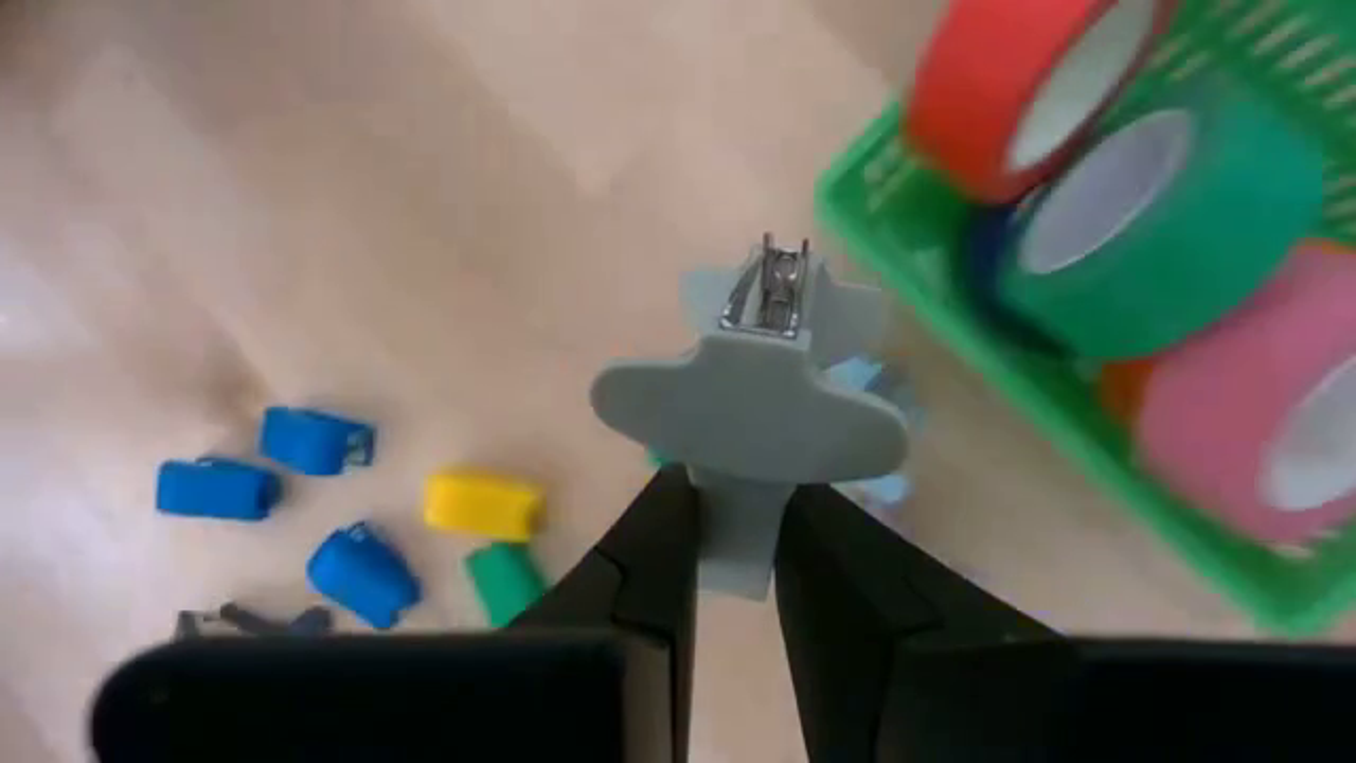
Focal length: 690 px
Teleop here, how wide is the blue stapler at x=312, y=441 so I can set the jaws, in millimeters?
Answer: 21 mm
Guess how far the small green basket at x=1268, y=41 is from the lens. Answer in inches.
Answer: 6.6 in
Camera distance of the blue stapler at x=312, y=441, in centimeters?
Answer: 23.8 cm
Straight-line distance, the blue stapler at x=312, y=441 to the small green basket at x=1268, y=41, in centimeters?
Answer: 29.9 cm
